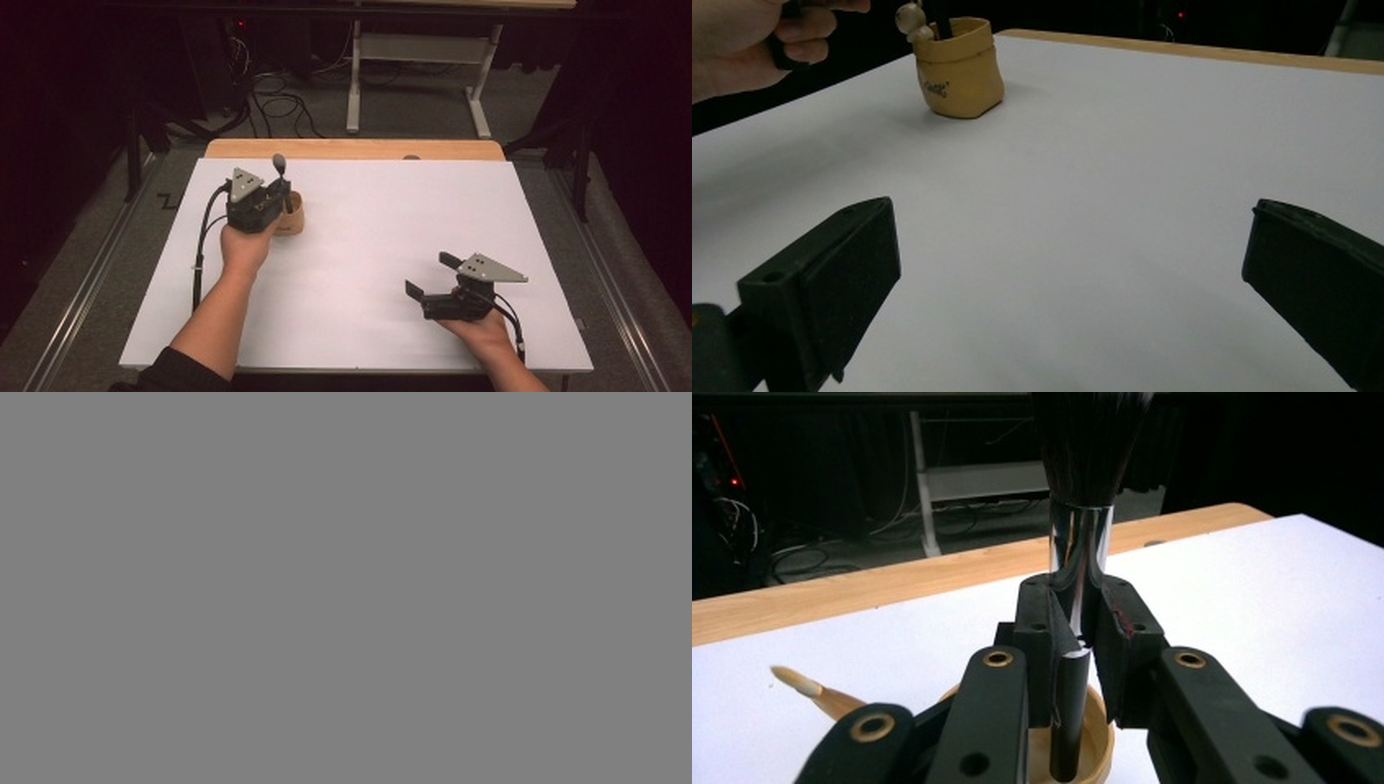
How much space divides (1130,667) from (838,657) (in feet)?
0.832

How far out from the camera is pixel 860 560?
159.7 cm

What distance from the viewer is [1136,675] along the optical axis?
0.254ft

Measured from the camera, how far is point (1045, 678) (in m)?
0.078

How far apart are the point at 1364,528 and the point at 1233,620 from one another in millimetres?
1086

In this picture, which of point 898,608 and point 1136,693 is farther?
point 898,608

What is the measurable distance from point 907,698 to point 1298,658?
0.304 metres

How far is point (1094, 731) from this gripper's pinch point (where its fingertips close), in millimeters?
65

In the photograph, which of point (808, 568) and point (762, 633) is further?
point (808, 568)

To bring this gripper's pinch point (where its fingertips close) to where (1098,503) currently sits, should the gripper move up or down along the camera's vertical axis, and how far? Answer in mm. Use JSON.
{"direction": "up", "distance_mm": 27}

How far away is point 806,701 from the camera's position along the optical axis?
0.233m

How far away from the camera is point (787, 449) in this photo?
1.342 meters

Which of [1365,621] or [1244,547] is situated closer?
[1365,621]

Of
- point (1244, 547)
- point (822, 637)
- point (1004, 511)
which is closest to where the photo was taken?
point (822, 637)

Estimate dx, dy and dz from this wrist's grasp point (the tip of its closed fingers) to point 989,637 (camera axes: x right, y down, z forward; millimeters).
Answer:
(-49, 32, 173)

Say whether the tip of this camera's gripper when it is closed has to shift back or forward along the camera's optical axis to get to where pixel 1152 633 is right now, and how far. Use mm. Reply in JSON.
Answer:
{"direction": "back", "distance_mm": 38}

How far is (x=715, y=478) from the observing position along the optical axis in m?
1.334

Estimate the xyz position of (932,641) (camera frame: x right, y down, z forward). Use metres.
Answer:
(-0.084, 0.041, 0.280)

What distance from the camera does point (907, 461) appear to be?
1559mm

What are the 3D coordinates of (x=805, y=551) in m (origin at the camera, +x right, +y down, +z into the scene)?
(-1.078, -0.173, 1.627)

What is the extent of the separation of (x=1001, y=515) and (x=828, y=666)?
73.24 inches

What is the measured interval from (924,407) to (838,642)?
0.801m

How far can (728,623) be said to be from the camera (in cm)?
31.4

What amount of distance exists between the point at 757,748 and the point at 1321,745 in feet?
0.875

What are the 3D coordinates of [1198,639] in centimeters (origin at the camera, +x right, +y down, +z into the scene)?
(13.6, 4.3, 30.0)

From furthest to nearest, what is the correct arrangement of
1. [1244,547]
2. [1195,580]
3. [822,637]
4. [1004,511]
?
[1004,511] > [1244,547] > [1195,580] > [822,637]

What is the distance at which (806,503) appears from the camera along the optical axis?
143.8cm
